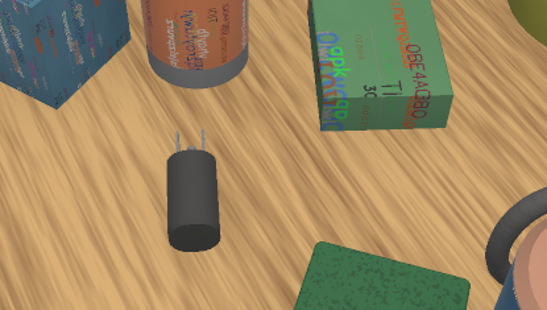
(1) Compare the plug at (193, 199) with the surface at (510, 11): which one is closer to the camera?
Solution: the plug at (193, 199)
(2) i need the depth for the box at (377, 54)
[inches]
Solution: roughly 18.9 inches
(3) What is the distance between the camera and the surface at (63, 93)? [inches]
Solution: roughly 19.1 inches
